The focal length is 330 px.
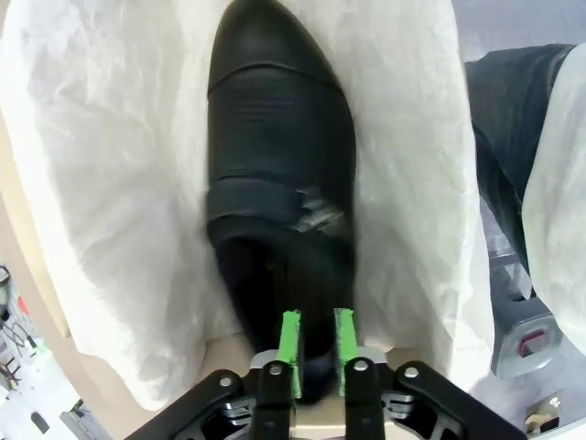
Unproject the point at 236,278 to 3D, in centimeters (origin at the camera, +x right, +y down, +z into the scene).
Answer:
(-2.8, 2.5, 16.5)

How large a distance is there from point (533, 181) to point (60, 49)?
0.410 meters

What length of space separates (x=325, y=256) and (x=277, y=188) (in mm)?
40

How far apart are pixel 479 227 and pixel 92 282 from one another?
0.689 feet

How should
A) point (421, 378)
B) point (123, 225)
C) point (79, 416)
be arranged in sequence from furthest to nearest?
point (79, 416)
point (123, 225)
point (421, 378)

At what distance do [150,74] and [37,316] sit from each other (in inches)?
17.27

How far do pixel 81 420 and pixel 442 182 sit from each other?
3.561 meters

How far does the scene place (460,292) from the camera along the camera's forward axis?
136 mm

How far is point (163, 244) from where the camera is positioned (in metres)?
0.228

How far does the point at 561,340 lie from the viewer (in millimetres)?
776

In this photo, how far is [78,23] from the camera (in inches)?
5.32

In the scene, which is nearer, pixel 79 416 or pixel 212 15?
pixel 212 15

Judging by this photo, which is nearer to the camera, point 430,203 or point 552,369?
point 430,203

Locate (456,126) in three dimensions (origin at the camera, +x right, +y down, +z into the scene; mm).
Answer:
(63, -39, 112)

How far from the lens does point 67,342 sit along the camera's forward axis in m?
0.402

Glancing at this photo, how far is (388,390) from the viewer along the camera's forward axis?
9.1 cm

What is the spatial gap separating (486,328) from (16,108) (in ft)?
0.975

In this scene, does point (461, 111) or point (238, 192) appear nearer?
point (461, 111)

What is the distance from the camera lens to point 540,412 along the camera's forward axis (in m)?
1.399

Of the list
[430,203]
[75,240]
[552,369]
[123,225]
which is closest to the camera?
[430,203]

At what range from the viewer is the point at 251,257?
0.162 meters

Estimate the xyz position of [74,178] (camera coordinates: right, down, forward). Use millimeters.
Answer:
(-124, -29, 159)

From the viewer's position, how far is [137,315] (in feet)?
0.649
